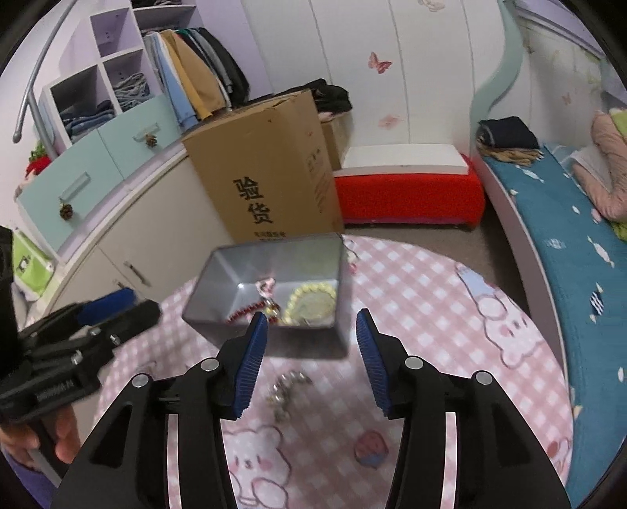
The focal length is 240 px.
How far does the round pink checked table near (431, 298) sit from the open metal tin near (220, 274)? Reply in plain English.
Straight-line distance, the open metal tin near (220, 274) to the round pink checked table near (431, 298): 9.0 inches.
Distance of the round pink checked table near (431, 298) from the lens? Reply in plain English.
The depth of the round pink checked table near (431, 298) is 8.7 inches.
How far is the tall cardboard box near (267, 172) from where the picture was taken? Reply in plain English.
The camera is separated from the tall cardboard box near (267, 172) by 31.2 inches.
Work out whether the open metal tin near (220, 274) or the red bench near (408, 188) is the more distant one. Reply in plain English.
Of the open metal tin near (220, 274) and the red bench near (408, 188), the one with the larger depth is the red bench.
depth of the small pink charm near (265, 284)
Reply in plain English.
Seen from the camera, the small pink charm near (265, 284) lies at a depth of 11.3 inches.
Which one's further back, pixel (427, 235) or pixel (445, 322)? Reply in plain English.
As for pixel (427, 235) and pixel (445, 322), the farther away is pixel (427, 235).
